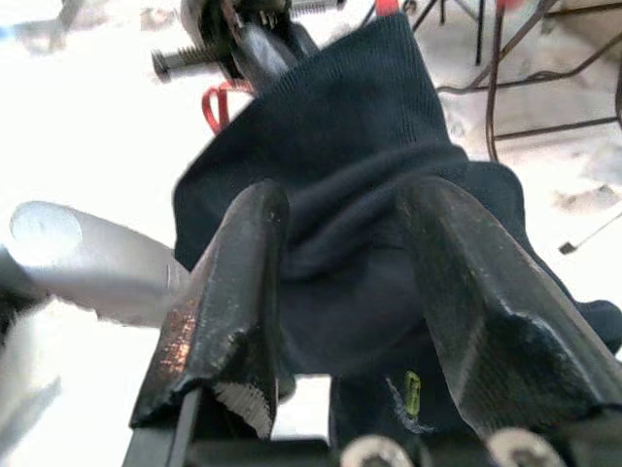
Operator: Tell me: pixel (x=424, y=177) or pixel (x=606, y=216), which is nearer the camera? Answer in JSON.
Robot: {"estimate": "pixel (x=424, y=177)"}
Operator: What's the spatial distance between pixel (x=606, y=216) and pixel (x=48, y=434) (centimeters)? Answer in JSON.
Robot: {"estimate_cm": 138.1}
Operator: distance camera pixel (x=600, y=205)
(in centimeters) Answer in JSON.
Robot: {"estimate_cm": 97.0}
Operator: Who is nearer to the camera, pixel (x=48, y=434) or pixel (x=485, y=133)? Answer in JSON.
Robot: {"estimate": "pixel (x=48, y=434)"}
